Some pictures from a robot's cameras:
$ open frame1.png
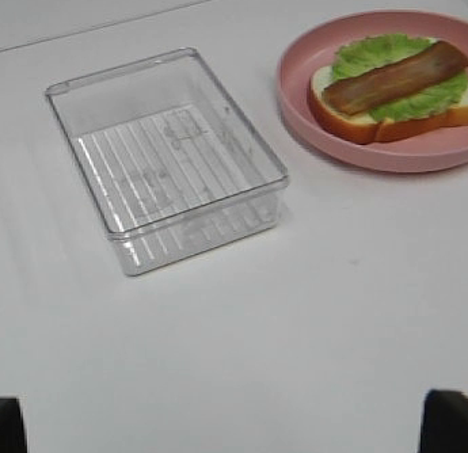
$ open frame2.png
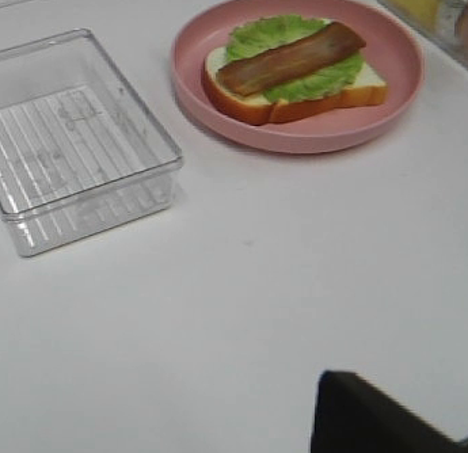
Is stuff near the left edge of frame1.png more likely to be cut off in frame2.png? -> yes
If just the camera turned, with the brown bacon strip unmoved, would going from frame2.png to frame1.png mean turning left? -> yes
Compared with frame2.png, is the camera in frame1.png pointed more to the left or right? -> left
